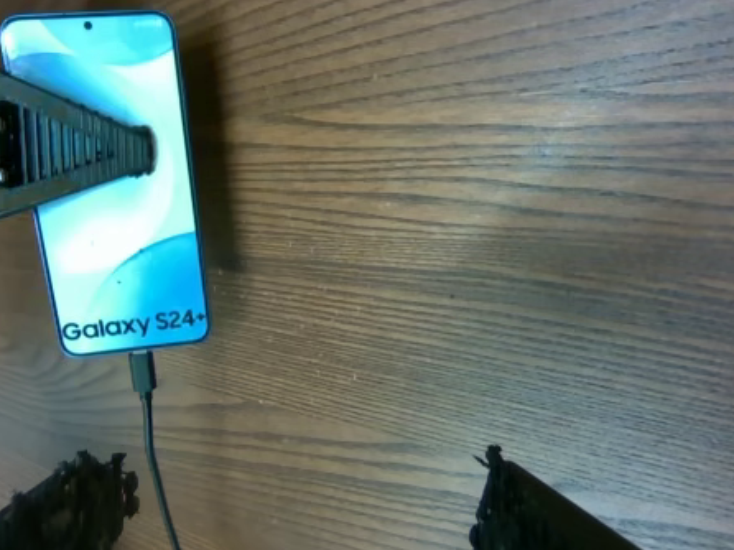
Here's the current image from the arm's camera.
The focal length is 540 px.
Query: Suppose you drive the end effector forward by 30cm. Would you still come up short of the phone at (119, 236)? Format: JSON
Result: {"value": false}
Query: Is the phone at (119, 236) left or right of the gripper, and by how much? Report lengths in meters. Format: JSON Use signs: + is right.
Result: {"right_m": -0.091}
